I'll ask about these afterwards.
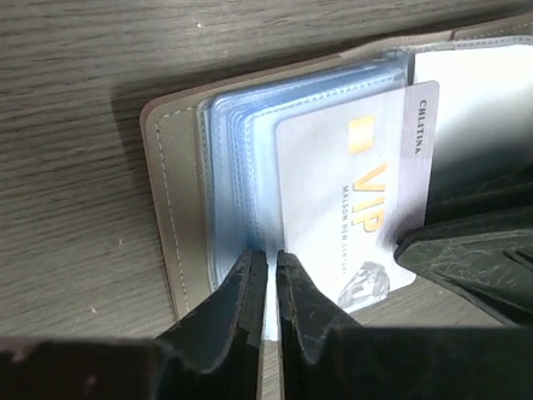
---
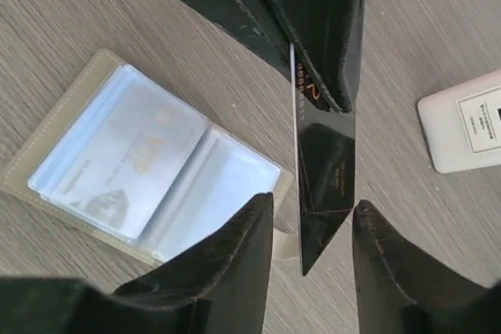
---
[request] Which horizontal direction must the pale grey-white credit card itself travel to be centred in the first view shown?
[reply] Left.
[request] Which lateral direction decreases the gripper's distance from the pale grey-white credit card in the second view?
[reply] Left.
